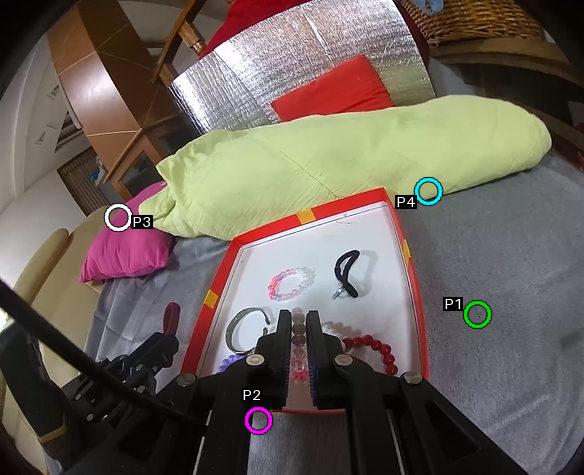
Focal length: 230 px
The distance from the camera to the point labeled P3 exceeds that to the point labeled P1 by 16.1in.
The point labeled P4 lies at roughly 10.2in from the camera.
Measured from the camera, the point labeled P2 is 6.7in away.
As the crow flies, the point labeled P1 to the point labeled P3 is 33.8in.
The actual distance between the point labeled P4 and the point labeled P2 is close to 13.4in.
